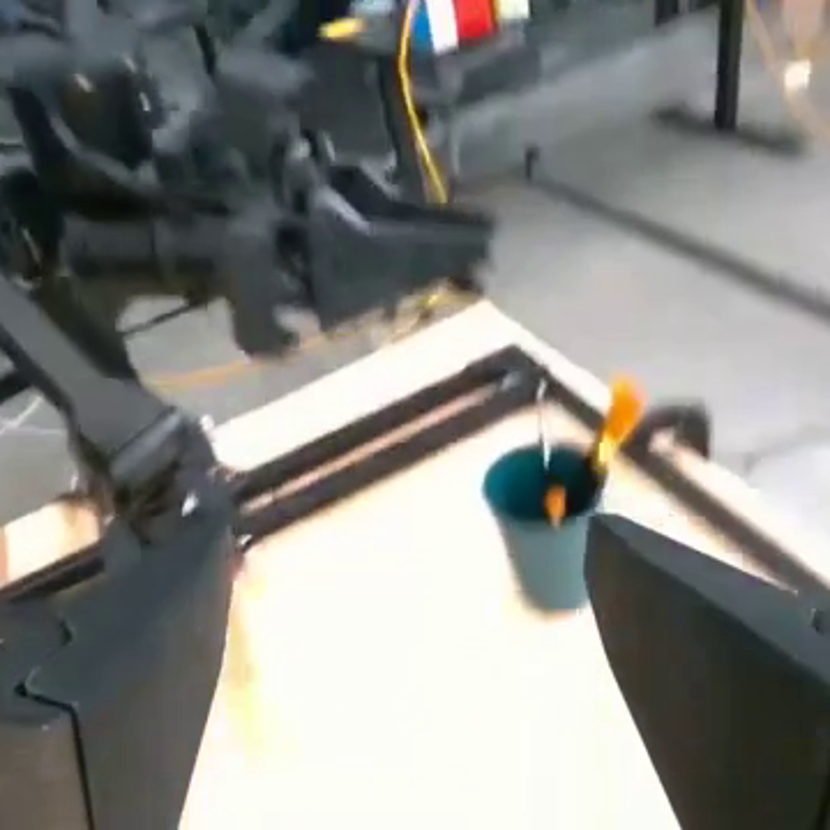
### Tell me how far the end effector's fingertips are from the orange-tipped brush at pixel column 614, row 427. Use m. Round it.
0.38

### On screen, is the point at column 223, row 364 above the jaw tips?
yes

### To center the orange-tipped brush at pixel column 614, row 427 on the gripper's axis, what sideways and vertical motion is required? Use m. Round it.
right: 0.15, down: 0.11

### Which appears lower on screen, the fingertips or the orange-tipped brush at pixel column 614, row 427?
the fingertips

